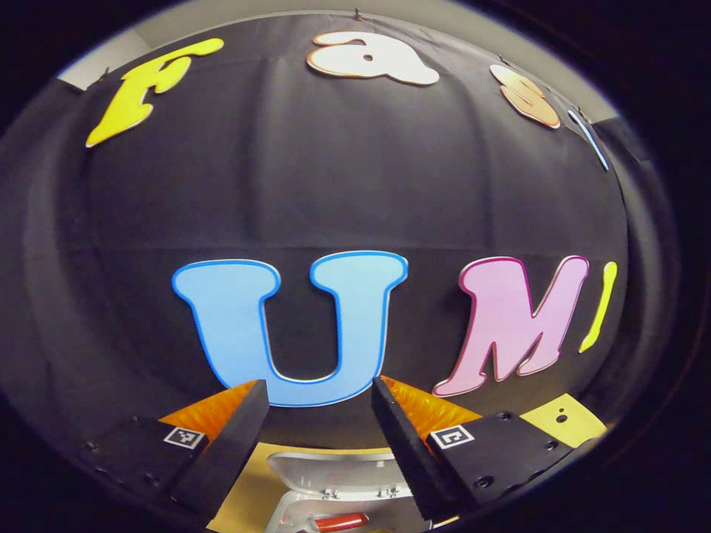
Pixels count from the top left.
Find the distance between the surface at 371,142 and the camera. 30.7 cm
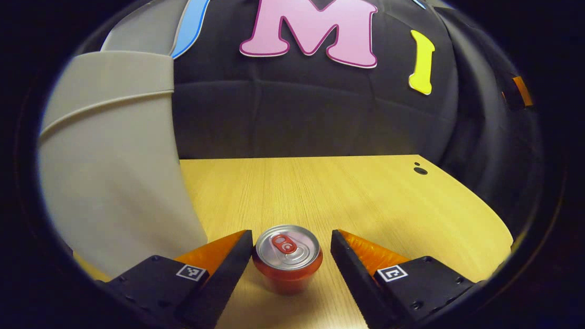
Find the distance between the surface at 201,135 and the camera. 43.7 cm
